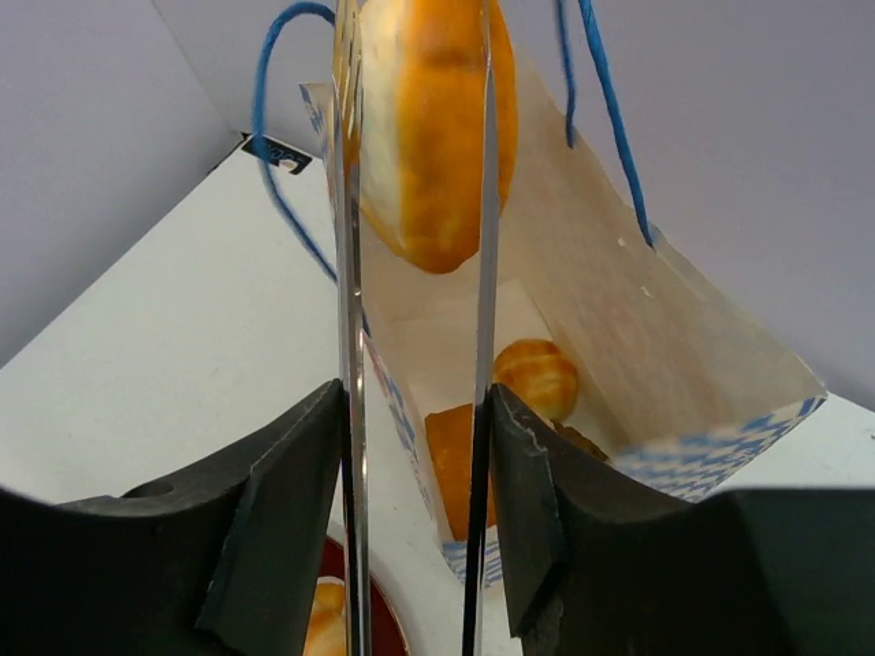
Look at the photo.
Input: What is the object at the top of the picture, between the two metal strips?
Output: A golden-brown piece of bread
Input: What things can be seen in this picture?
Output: A paper bag with blue cord handles, several bread-like items, a dark red dish, a white table and a black gripper with metal fingers.
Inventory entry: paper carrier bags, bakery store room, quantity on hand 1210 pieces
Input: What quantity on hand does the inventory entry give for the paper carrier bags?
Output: 1210 pieces
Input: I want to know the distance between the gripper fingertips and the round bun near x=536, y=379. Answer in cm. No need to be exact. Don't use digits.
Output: Twenty-eight centimetres
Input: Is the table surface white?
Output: Yes, it is white.
